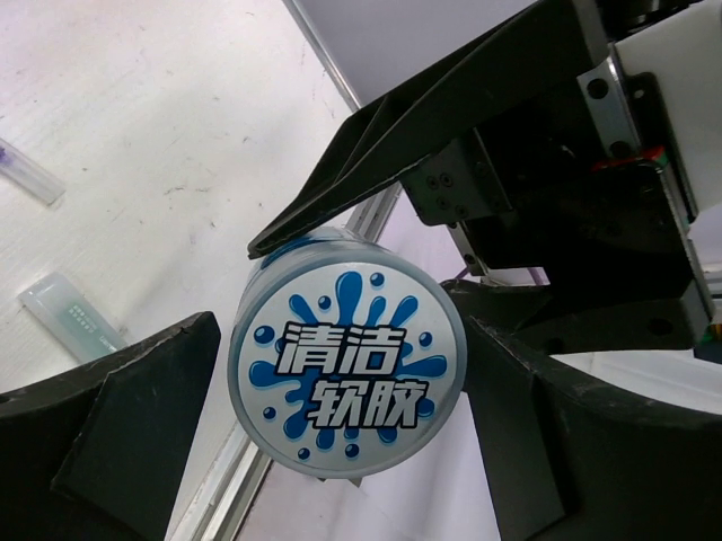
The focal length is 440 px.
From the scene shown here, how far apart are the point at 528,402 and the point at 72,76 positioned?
307 mm

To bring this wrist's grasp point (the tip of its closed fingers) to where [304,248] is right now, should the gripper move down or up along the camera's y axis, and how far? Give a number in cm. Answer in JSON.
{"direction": "up", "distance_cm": 2.4}

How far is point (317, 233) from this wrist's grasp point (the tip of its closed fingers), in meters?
0.031

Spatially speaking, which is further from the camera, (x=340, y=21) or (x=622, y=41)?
(x=340, y=21)

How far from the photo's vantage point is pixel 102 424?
83 mm

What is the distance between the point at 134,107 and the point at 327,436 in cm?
27.1

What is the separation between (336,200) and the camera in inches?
5.67

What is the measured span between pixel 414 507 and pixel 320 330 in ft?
1.505

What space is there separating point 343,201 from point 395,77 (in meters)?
0.425

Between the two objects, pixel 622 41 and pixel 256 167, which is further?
pixel 256 167

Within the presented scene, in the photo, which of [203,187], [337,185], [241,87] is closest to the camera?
[337,185]

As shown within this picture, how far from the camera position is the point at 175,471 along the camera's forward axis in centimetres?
11.7

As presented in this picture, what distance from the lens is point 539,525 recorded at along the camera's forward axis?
0.087 m

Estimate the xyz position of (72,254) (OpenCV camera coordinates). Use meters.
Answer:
(-0.162, -0.012, 0.254)

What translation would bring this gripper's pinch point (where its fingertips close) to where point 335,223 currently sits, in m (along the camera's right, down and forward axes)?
(-0.012, -0.068, 0.293)

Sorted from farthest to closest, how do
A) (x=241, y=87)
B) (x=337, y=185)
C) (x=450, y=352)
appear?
(x=241, y=87) > (x=337, y=185) > (x=450, y=352)

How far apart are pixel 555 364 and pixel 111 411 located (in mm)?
94

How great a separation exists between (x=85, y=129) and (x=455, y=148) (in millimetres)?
229

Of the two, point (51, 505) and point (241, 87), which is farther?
point (241, 87)

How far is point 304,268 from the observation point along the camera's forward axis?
111 mm

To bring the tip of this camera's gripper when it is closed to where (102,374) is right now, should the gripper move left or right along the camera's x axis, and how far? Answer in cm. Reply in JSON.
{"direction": "left", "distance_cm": 4.7}

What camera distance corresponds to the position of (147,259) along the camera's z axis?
0.288 meters

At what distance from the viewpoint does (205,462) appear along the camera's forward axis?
0.304 m

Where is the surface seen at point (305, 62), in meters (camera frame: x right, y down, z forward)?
(-0.047, -0.209, 0.434)

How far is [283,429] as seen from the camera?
11.8 centimetres

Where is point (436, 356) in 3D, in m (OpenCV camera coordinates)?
(0.023, 0.022, 0.120)

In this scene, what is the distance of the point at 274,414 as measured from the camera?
0.116 m
